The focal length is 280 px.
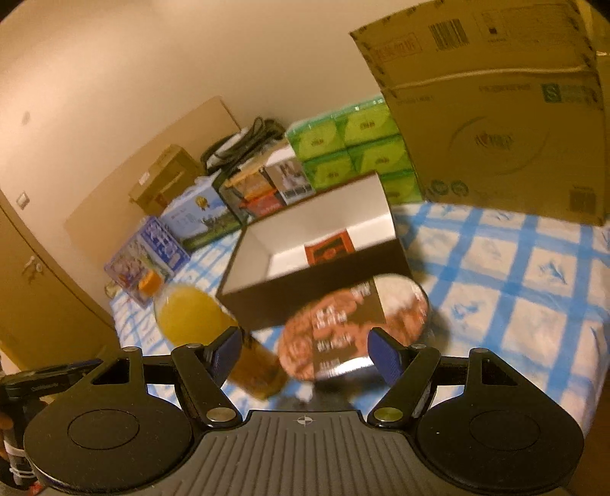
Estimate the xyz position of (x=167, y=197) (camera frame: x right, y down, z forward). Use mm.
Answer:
(-706, -346, 1336)

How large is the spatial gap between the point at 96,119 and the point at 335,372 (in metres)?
1.925

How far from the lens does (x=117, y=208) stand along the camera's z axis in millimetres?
1451

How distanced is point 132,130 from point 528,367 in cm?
204.5

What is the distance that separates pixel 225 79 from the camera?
1.483 meters

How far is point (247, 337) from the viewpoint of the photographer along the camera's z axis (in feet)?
1.334

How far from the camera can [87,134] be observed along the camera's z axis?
1250 millimetres

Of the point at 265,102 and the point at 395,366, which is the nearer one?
the point at 395,366

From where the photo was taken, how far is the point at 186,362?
81 millimetres

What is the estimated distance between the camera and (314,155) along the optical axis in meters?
0.645

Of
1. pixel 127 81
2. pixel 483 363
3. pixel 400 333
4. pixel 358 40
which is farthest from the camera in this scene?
pixel 127 81

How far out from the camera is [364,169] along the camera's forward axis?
24.25 inches

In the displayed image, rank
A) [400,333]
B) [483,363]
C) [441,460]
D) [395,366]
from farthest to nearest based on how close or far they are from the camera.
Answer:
[400,333], [395,366], [483,363], [441,460]

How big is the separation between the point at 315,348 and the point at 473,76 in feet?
1.505

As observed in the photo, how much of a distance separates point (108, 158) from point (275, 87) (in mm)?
1099

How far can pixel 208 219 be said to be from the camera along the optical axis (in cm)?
98.0

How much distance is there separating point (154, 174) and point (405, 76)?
145.8 centimetres

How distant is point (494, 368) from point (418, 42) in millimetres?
462

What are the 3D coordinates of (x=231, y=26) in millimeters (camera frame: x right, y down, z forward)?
(-386, -1271, 1097)

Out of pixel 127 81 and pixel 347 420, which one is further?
pixel 127 81

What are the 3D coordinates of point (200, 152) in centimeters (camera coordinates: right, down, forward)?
(-68.9, -74.4, 170.7)

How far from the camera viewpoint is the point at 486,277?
386mm
